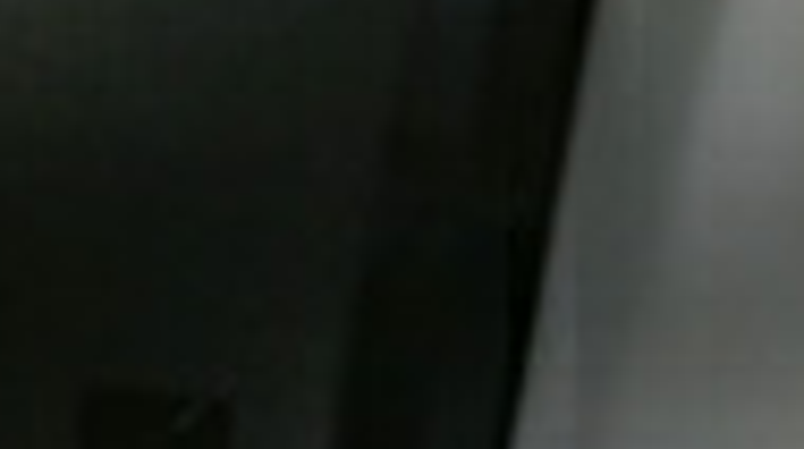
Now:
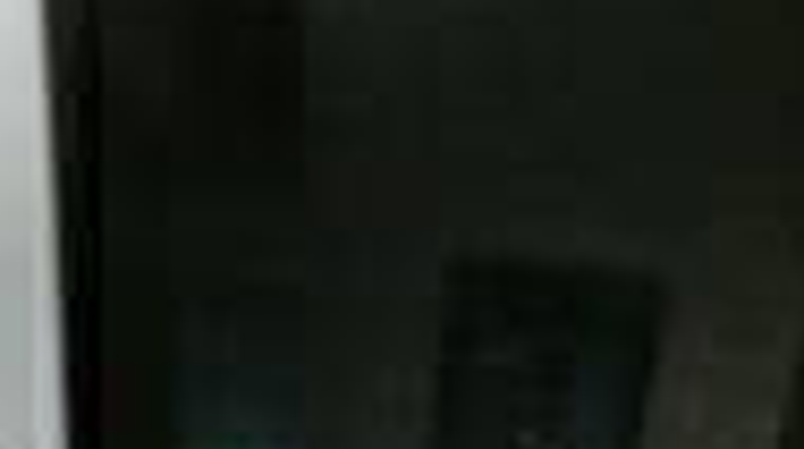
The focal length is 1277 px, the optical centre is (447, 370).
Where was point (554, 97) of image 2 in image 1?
[142, 278]
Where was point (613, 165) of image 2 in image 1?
[187, 323]
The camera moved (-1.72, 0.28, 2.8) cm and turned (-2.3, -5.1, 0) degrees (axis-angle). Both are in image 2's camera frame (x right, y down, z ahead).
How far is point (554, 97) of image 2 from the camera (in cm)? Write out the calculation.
In image 1: (142, 278)
Lens distortion: small
With the camera's turn undone = (142, 278) rotated by (2.3, 5.1, 0) degrees = (259, 228)
Disparity in x = 259 - 554 = -295 px
Pixels from centre = 259 - 447 = -188 px
Depth = (focal length × move right - pixels from centre × move ahead) / disparity = (1277 × (-1.72) - (-188) × 2.8) / (-295) = (-2196.44 - (-526.4)) / (-295) = -1670.04 / (-295) = 5.7 cm
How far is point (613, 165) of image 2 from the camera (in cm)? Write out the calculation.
In image 1: (187, 323)
Lens distortion: small
With the camera's turn undone = (187, 323) rotated by (2.3, 5.1, 0) degrees = (303, 273)
Disparity in x = 303 - 613 = -310 px
Pixels from centre = 303 - 447 = -144 px
Depth = (focal length × move right - pixels from centre × move ahead) / disparity = (1277 × (-1.72) - (-144) × 2.8) / (-310) = (-2196.44 - (-403.2)) / (-310) = -1793.24 / (-310) = 5.8 cm
